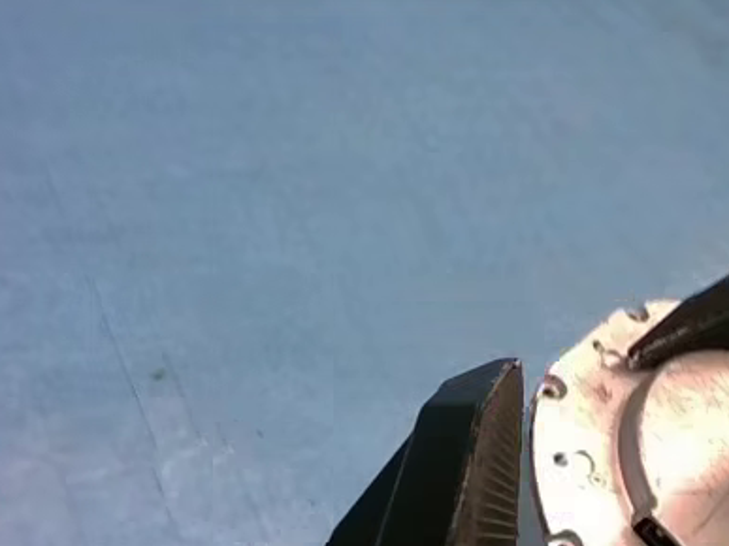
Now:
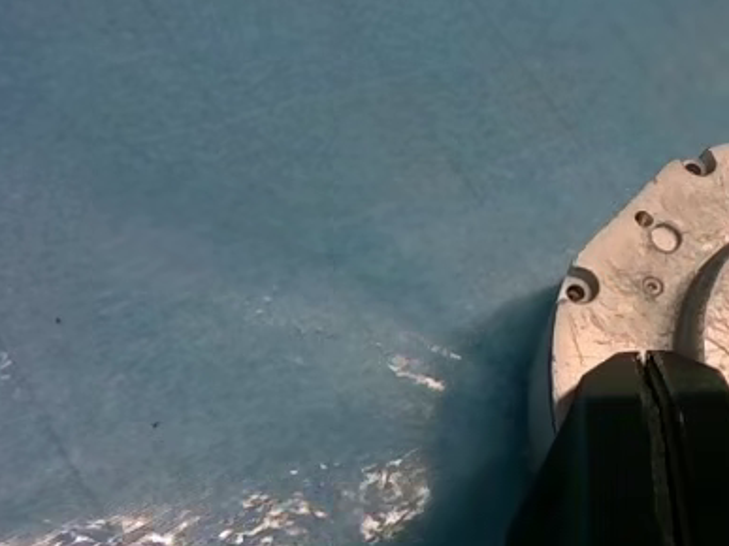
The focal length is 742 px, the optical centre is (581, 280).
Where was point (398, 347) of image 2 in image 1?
hidden
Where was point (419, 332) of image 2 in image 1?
hidden
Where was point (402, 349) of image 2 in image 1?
hidden
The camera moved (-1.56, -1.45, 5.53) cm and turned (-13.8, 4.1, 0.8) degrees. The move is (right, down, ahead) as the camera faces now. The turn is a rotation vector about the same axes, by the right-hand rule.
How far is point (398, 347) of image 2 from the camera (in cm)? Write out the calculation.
Same point in image 1: hidden, so can't triangulate
Depth: about 13.2 cm
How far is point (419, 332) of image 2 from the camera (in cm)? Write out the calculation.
Same point in image 1: hidden, so can't triangulate
Depth: about 13.5 cm
